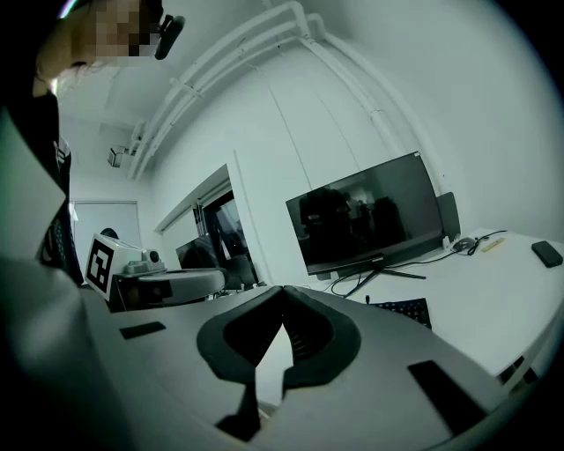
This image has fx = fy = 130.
- In this picture, how far from the camera is the spot at (204, 119)?
- 1.2 meters
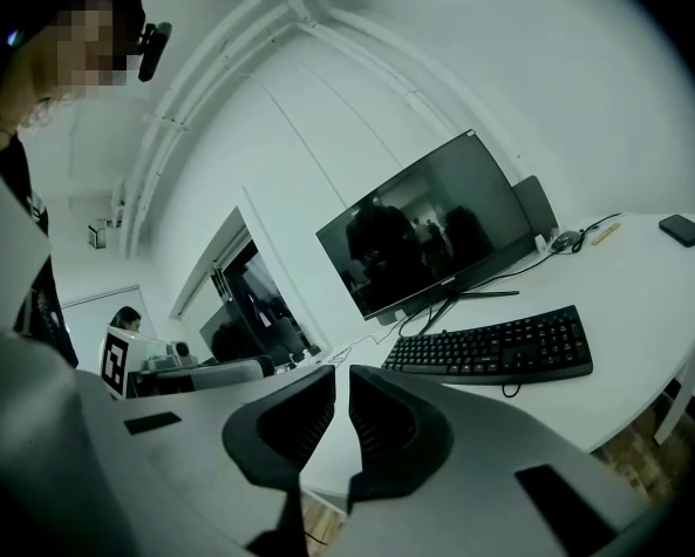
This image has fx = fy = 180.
- In this picture, how far from the camera is the spot at (415, 129)?
- 0.6 meters
